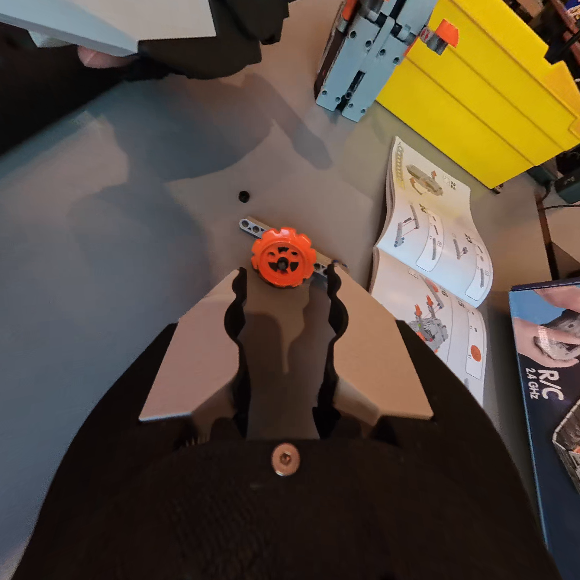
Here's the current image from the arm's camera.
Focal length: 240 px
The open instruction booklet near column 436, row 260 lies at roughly 22.0 cm from the camera.
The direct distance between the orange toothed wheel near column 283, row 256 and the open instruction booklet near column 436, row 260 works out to 15.2 cm.
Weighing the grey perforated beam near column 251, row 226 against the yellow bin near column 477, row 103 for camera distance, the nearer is the grey perforated beam.
